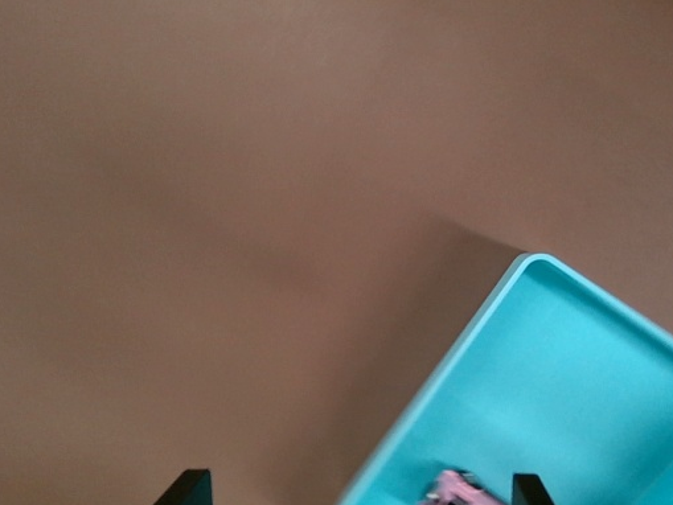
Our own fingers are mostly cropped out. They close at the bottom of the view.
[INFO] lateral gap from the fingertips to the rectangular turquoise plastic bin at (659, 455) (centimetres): 24.0 to the right
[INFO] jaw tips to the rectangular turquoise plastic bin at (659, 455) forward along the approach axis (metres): 0.268
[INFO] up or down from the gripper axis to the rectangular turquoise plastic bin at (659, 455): down
